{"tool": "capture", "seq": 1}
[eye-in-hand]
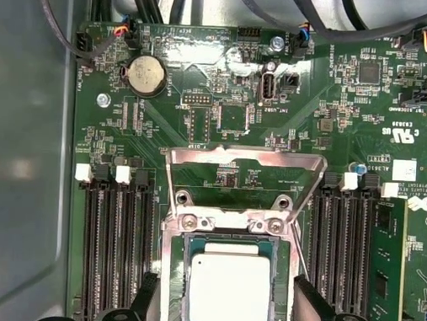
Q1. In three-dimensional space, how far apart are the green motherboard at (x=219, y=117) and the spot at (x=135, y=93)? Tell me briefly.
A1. Somewhere around 1.9in.

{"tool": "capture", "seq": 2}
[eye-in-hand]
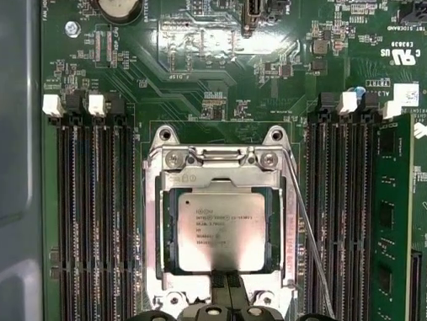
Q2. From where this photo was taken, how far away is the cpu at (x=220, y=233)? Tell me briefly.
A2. Its depth is about 6.4in.

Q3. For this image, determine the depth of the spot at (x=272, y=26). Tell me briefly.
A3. 6.8in from the camera.

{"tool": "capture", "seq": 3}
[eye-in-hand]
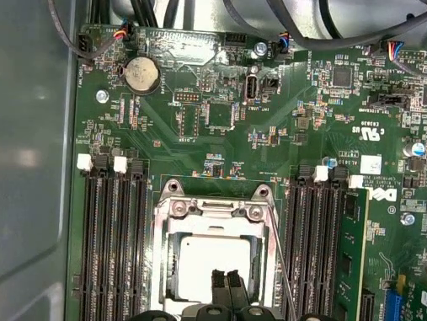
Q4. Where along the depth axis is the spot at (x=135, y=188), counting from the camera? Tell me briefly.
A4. Maybe 8.1in.

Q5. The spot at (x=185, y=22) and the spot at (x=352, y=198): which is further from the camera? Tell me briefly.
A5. I think the spot at (x=185, y=22).

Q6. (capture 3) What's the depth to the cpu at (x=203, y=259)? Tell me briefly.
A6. Somewhere near 7.9in.

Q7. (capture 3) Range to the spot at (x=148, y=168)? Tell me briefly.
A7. Approximately 8.2in.

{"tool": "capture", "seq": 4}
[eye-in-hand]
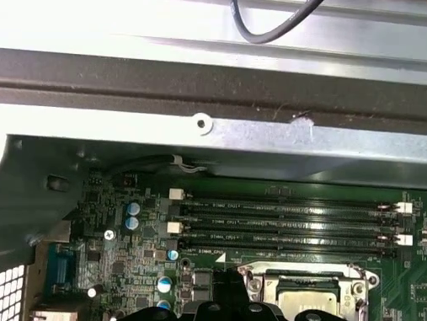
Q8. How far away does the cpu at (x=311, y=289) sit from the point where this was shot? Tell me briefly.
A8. Roughly 8.4in from the viewpoint.

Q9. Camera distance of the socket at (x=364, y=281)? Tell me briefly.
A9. Close to 8.7in.

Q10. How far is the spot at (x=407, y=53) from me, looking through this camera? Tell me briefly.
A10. Maybe 11.0in.

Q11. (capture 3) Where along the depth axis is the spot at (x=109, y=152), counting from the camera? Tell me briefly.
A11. Estimated at 8.1in.

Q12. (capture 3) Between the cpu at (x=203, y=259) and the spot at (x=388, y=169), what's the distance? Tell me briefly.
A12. Straight line: 5.1in.

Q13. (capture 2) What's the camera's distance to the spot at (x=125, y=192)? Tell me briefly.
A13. 6.6in from the camera.

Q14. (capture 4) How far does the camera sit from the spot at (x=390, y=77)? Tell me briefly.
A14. Roughly 10.9in from the viewpoint.

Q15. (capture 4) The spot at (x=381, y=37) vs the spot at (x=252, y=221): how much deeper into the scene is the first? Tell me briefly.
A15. It's 2.2in farther away.

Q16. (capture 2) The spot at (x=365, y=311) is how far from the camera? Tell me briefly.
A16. Approximately 6.7in.

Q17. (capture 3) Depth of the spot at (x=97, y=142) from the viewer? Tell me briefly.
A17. The depth is 8.1in.

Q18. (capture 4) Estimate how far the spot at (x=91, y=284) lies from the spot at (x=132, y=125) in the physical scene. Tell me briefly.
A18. Best guess: 6.8in.

